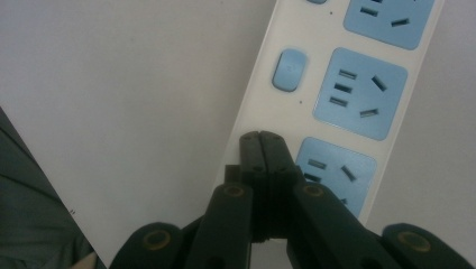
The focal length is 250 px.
Q1. How wide is the blue socket from the gripper's point of view?
Options: 14.2 cm | 3.4 cm | 6.9 cm | 29.1 cm
A1. 3.4 cm

Q2. Calculate the distance from the blue socket @ x=359, y=93 to the power strip @ x=337, y=84.
Options: 2.2 cm | 1.1 cm | 9.2 cm | 4.5 cm
A2. 1.1 cm

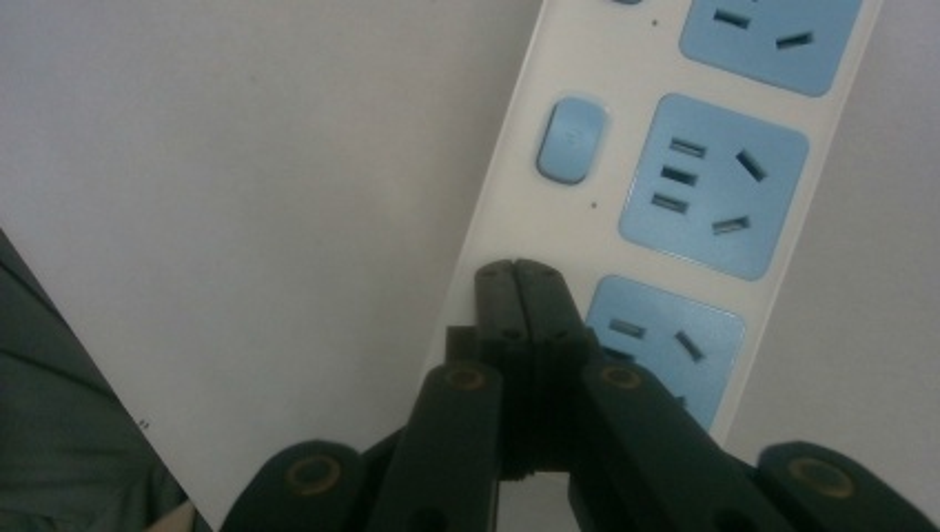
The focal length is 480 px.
Q3. How wide is the blue button from the gripper's point of view in cm?
A3. 1.1 cm.

